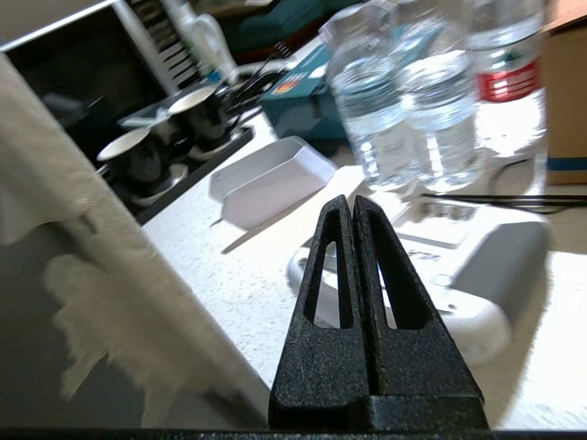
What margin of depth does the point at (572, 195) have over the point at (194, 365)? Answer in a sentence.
The camera's distance to the point at (572, 195) is greater than its distance to the point at (194, 365) by 0.184 m.
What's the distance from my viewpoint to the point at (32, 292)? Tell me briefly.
The point at (32, 292) sits 0.103 m from the camera.
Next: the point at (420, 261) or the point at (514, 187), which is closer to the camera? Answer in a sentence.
Depth-wise, of the point at (420, 261) and the point at (514, 187), the nearer is the point at (420, 261).
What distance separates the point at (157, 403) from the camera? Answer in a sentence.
The camera sees the point at (157, 403) at a depth of 0.130 m.
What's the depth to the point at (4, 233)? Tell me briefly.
The depth of the point at (4, 233) is 0.097 m.
